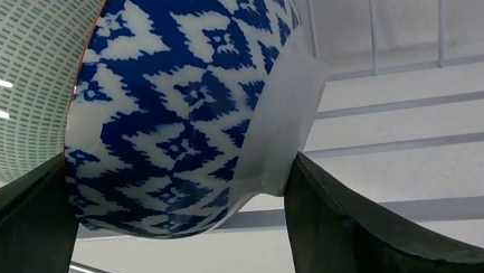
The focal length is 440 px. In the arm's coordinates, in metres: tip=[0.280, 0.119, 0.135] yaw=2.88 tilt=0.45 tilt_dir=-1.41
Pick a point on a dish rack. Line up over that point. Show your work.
Dish rack: pixel (372, 56)
Spot straight below the gripper: (183, 159)
Gap right in the image ~ 0.079 m
Gap up in the image ~ -0.004 m
Image right, in the arm's axes = (cos(yaw), sin(yaw)) = (cos(2.88), sin(2.88)) = (-0.966, 0.259)
Image up, in the arm's axes = (-sin(yaw), cos(yaw)) = (-0.259, -0.966)
Move = gap right * image right + gap up * image up = 0.079 * (-0.966, 0.259) + (-0.004) * (-0.259, -0.966) = (-0.075, 0.024) m
New position = tip + move = (0.280, 0.119) + (-0.075, 0.024) = (0.205, 0.143) m
Length of the move = sqrt((-0.075)**2 + 0.024**2) = 0.079 m
Lined up before moving (within 0.02 m)? 0.079 >= 0.02, so no
